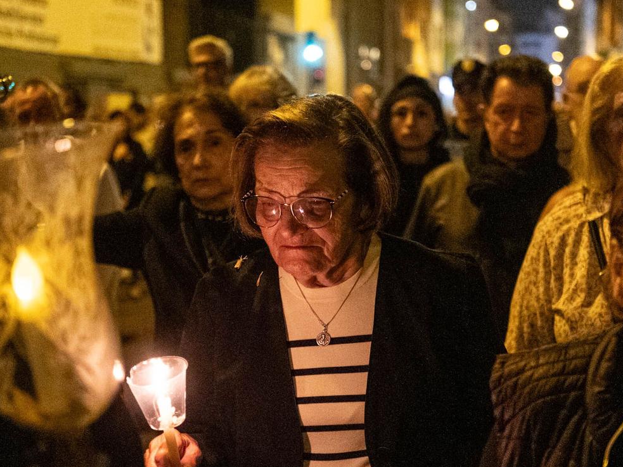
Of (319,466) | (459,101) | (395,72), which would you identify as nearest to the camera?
(319,466)

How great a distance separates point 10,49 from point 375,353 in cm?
1287

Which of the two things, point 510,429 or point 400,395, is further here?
point 400,395

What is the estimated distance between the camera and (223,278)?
2.72 meters

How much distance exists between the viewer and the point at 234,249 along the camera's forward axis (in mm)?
3819

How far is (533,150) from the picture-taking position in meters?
4.62

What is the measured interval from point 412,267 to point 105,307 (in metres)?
1.44

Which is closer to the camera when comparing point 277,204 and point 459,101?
point 277,204

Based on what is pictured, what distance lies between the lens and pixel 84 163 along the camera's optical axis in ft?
4.03

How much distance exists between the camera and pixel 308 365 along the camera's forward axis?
2.55 m

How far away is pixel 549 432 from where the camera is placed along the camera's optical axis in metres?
2.00

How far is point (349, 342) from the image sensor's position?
255 centimetres

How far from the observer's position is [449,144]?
8.51 meters

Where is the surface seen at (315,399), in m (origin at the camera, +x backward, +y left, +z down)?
(-2.52, -0.01, 0.44)

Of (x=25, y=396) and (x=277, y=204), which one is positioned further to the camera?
(x=277, y=204)

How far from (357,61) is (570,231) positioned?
31.0 metres

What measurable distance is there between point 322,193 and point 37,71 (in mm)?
13805

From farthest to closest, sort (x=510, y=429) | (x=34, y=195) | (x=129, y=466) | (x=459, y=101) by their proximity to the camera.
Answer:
(x=459, y=101), (x=510, y=429), (x=129, y=466), (x=34, y=195)

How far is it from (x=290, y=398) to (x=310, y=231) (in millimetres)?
439

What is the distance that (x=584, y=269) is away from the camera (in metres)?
3.05

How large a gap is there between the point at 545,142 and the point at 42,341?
12.5ft

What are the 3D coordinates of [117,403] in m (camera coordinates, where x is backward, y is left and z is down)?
(-1.70, 0.34, 0.30)

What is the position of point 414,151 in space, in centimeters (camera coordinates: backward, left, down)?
(-602, -65, -52)
